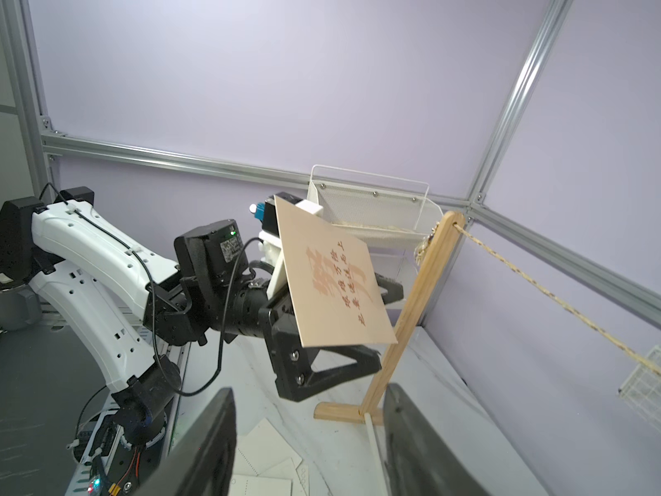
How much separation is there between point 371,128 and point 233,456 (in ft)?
2.202

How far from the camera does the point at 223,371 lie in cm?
62.0

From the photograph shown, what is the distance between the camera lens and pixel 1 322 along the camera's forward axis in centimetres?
53.0

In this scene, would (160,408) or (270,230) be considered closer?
(270,230)

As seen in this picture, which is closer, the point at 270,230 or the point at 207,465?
the point at 207,465

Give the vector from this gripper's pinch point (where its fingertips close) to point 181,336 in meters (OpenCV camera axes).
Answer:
(-0.160, 0.044, 0.205)

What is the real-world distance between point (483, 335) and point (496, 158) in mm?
441

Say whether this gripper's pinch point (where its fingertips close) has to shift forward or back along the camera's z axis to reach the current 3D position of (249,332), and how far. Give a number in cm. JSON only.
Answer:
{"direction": "forward", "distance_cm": 18.8}

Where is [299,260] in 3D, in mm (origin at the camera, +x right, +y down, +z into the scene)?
(-22, 8, 191)

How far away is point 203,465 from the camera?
68 mm

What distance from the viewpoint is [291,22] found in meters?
0.529

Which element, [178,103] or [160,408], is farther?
[178,103]

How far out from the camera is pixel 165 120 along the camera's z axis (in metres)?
0.534

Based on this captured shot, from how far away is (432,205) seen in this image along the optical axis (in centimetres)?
73.2

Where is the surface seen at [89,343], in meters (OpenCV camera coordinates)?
(-0.358, 0.133, 0.384)

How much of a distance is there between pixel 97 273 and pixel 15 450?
0.347 m

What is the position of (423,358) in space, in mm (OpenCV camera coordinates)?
(263, 294, 830)

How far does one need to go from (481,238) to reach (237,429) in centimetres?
75.0

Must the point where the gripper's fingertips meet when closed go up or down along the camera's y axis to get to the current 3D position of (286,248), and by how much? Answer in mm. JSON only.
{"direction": "up", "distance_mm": 48}

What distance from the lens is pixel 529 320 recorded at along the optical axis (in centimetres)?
67.7

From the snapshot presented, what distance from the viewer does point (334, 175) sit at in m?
0.678

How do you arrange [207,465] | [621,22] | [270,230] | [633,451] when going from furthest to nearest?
[621,22]
[633,451]
[270,230]
[207,465]

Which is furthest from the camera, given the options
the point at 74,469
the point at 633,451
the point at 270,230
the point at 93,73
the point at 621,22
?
the point at 621,22

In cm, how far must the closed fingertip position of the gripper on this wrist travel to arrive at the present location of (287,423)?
55.1

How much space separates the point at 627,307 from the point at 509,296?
0.217 m

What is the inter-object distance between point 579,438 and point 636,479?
7.8 cm

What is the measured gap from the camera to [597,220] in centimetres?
57.5
